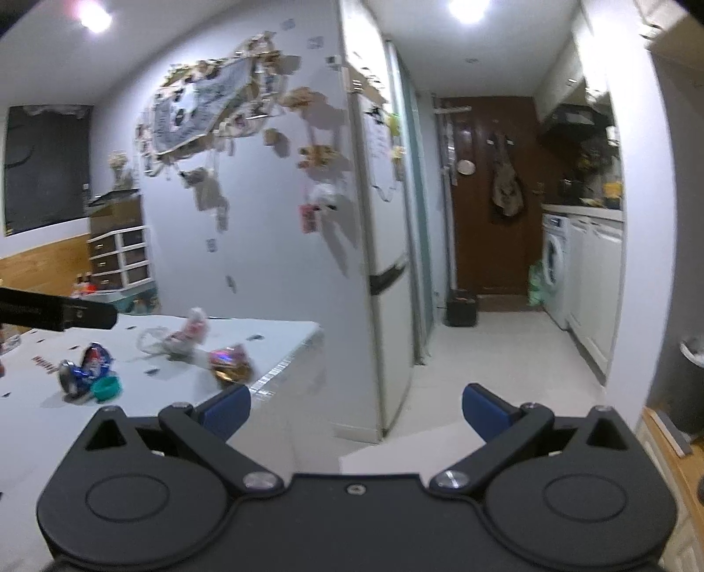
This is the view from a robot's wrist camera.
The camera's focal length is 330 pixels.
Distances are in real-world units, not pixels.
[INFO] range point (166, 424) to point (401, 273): 1.43 m
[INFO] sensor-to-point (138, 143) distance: 1.26 m
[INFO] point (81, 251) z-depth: 1.40 m
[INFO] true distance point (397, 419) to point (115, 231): 1.62 m
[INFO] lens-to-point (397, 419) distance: 1.46 m
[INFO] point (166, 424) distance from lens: 0.07 m
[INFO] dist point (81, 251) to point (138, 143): 0.74 m
